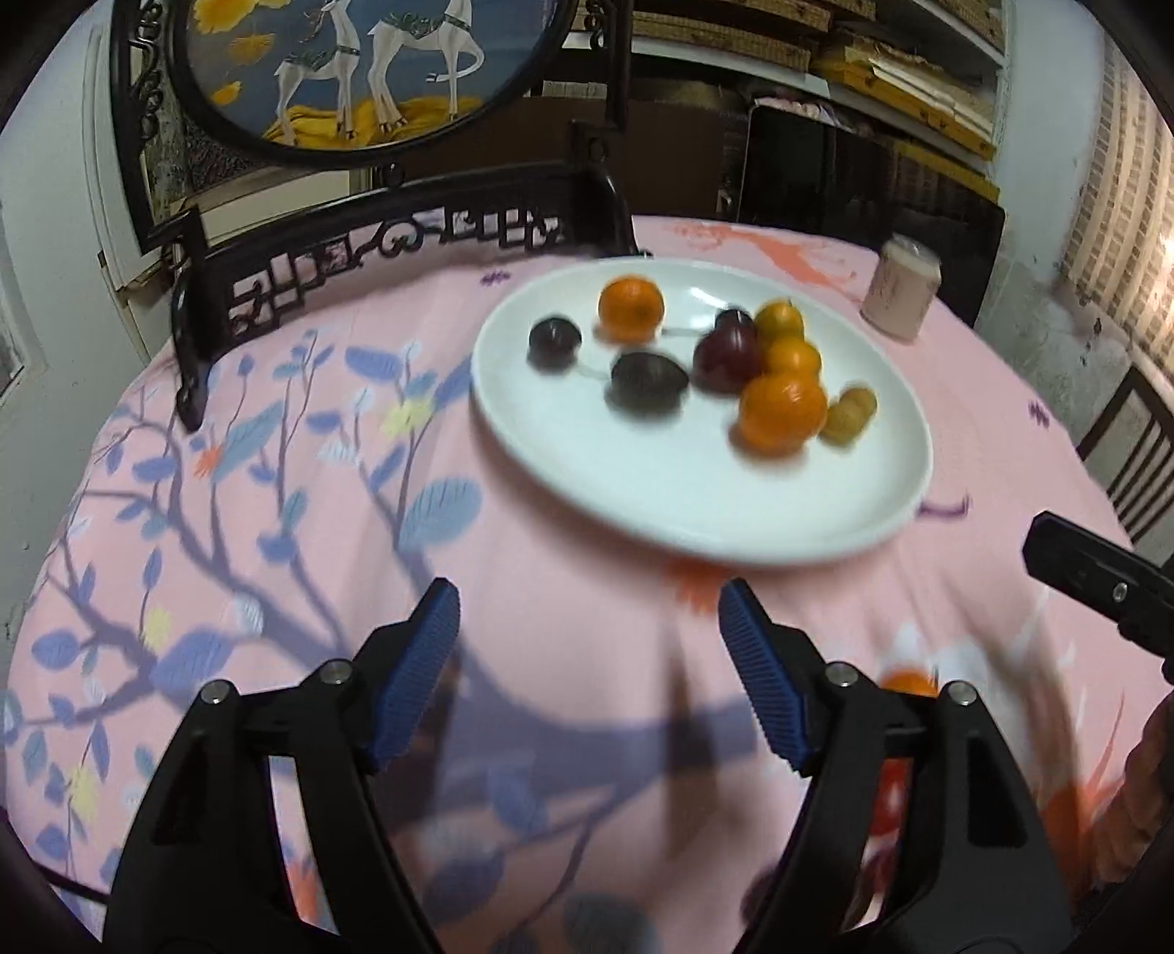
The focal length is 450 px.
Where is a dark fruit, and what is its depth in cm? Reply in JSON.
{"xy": [556, 339], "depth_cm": 23.6}
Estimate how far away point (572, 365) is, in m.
0.255
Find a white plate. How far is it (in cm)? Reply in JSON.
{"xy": [674, 485], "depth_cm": 20.1}
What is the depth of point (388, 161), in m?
0.247
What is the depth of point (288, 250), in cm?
25.2
